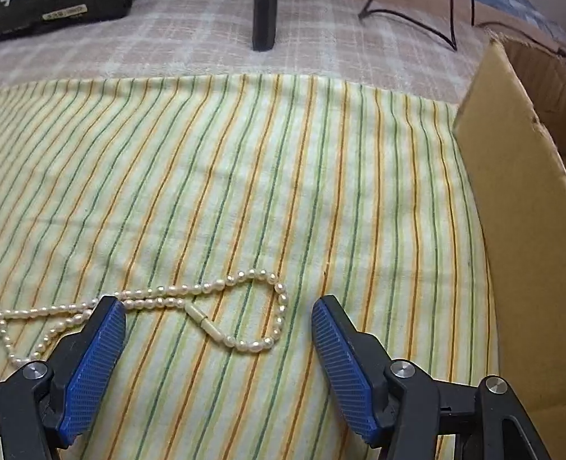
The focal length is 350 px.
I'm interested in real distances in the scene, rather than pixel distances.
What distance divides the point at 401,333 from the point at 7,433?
0.12m

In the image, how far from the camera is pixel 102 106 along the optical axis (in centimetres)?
16.6

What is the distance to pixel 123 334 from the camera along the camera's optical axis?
0.348 feet

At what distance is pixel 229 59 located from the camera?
0.20 meters

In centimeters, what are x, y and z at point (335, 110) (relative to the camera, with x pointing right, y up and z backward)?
(2.9, 6.0, -17.0)

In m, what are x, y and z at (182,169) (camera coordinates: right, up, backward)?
(-0.044, 0.027, -0.147)

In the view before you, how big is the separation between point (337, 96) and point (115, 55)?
6.01 inches

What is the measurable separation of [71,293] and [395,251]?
12.9 centimetres

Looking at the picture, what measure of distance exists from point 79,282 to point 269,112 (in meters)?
0.12

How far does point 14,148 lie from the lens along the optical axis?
147mm

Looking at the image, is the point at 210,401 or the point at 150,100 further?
the point at 150,100

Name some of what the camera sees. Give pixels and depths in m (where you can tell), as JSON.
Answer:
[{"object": "open cardboard box", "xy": [506, 174], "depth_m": 0.118}, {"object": "pearl necklace", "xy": [158, 302]}]

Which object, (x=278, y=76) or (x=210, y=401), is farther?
(x=278, y=76)

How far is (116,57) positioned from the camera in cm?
19.3

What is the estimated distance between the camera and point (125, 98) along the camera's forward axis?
17.0 centimetres

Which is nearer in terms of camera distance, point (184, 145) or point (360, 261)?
point (360, 261)

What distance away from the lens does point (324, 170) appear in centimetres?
15.1

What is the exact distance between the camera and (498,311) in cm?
11.9
